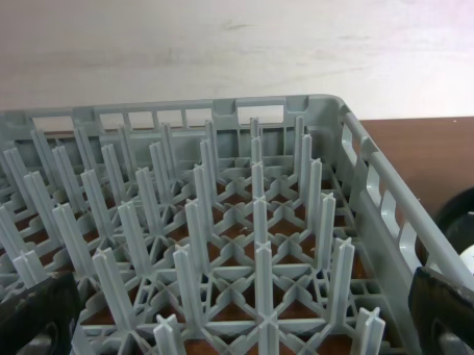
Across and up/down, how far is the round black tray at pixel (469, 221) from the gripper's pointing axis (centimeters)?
right by 23.6 centimeters, then down by 13.5 centimeters
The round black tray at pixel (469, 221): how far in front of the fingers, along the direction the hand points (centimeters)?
22.4 centimeters
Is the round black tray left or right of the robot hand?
right
